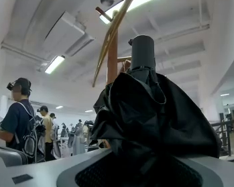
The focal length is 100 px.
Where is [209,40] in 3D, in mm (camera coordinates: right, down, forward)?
(2599, -1657, 2025)

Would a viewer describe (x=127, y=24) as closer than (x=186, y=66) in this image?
Yes

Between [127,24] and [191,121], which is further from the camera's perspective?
[127,24]

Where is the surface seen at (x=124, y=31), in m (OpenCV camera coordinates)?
(0.142, -1.557, 2.369)

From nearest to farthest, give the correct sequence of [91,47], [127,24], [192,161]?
[192,161]
[127,24]
[91,47]

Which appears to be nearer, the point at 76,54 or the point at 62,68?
the point at 76,54

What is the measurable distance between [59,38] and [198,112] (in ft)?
7.88

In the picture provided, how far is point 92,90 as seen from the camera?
5.00 metres

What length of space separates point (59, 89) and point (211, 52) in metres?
5.69

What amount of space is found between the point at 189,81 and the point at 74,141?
5214 mm

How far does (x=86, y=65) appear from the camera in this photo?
12.064ft

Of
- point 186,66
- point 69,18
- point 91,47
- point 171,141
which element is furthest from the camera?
point 186,66

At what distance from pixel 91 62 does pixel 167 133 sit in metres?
3.74

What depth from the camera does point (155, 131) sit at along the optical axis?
0.08 m

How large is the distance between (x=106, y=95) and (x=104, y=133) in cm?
3.7

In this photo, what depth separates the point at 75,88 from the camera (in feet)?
15.12

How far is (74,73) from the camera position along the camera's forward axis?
4.16 m

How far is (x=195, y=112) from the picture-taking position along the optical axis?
7.8cm

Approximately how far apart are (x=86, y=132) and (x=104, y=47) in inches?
136.15

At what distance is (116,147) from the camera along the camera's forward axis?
3.60 inches

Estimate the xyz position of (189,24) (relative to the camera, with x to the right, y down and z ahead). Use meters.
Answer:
(1.694, -1.794, 1.838)

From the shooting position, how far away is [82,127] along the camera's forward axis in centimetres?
332.7

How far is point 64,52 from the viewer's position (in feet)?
7.33
